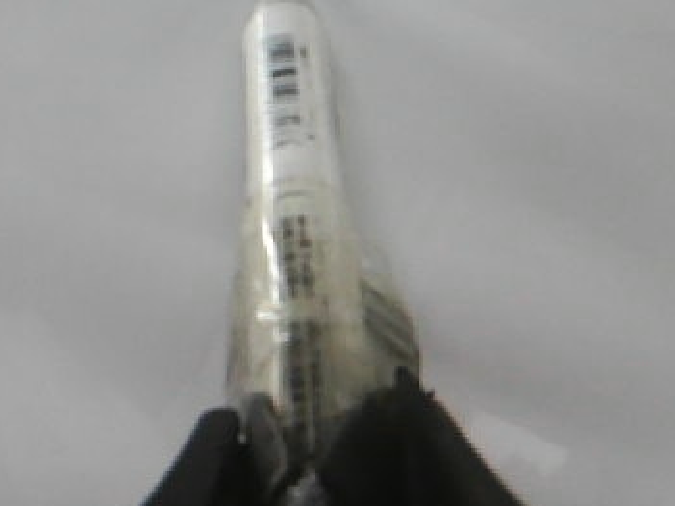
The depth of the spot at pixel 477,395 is 20.5 centimetres.
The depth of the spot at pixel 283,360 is 13.1 centimetres.
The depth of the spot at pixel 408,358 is 21.1 centimetres.
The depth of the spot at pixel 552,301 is 20.2 centimetres.
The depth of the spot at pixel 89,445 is 24.3 centimetres.
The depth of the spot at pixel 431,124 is 21.3 centimetres.
